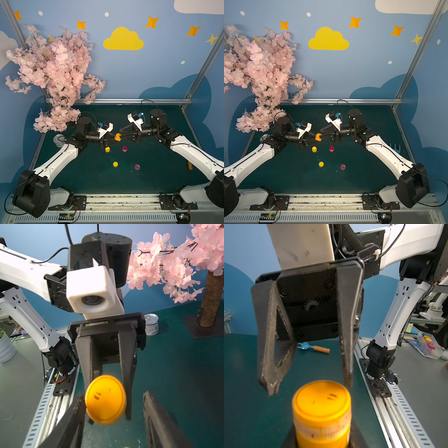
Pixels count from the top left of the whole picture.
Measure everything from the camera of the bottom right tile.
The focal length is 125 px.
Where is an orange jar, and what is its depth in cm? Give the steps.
Pixel: (321, 413)
Edge pixels: (293, 414), (351, 414)
Size in pixels = 351 - 293 = 58 px
Actual size ≈ 2.9 cm
Depth = focal length · actual size / size in pixels = 125 · 2.9 / 58 = 6.2 cm
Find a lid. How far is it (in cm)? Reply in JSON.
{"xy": [320, 399], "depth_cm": 6.6}
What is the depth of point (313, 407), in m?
0.062
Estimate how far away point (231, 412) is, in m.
0.349
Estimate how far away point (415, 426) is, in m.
0.373
